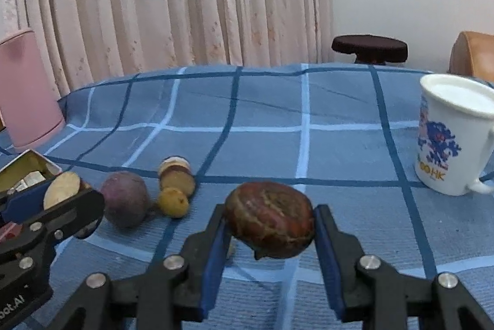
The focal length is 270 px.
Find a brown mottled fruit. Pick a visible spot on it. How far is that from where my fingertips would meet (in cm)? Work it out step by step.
Where the fingertips would meet: pixel (271, 219), depth ≈ 12.9 cm
Brown mottled fruit: pixel (270, 218), depth ≈ 9.6 cm
Forward = object depth - fingertip depth = 9.6 - 12.9 = -3.3 cm
Right of the fingertips ≈ -0.1 cm
Down from the fingertips ≈ -1.0 cm
Distance = √(forward² + right² + down²) = √((-3.3)² + (-0.1)² + (-1.0)²) = 3.4 cm
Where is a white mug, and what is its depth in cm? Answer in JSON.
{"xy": [459, 141], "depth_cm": 18.5}
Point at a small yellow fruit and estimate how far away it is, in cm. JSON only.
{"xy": [174, 202], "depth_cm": 21.5}
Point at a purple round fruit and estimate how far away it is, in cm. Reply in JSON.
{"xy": [124, 199], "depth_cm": 19.2}
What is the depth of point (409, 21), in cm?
197.1
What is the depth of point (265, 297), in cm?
15.4
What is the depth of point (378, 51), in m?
1.77
